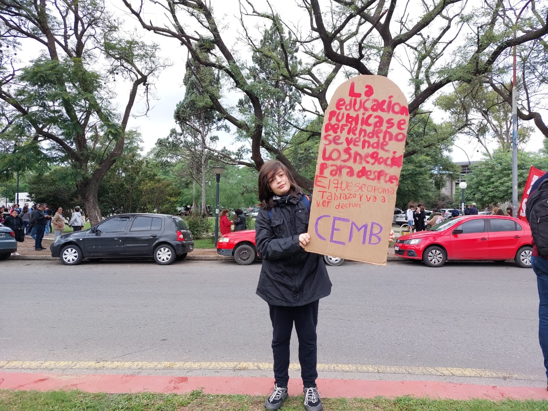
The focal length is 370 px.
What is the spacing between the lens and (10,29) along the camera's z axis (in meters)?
14.9

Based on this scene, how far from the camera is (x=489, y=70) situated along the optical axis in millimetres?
12289

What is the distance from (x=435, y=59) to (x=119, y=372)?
13.8 m

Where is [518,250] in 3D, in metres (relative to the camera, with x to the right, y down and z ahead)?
(6.77, 1.26, 10.30)

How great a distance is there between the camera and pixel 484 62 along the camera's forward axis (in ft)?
39.7

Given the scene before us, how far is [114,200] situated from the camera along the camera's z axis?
1980 cm

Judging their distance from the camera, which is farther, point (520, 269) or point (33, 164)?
point (33, 164)

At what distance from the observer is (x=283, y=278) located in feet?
8.44

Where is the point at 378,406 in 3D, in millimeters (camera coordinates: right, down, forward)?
(731, 1405, 2609)

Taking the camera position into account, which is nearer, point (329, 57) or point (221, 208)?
point (329, 57)

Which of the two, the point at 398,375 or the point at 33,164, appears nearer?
the point at 398,375

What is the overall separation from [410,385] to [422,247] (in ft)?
26.8

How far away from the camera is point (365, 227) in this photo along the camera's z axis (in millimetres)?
2598

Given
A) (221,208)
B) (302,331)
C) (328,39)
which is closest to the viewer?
(302,331)

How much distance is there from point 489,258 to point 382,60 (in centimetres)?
763

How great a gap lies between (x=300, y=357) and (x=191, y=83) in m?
24.7

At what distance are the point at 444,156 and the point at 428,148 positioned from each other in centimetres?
1967

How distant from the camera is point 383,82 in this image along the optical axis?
267 centimetres

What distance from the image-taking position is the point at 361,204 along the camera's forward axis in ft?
8.62

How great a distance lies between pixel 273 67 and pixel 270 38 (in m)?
3.38

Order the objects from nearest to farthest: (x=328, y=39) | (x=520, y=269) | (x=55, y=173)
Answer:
(x=520, y=269)
(x=328, y=39)
(x=55, y=173)

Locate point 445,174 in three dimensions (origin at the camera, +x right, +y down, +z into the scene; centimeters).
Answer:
(1811, -323, 3928)

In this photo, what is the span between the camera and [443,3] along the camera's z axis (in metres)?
12.1
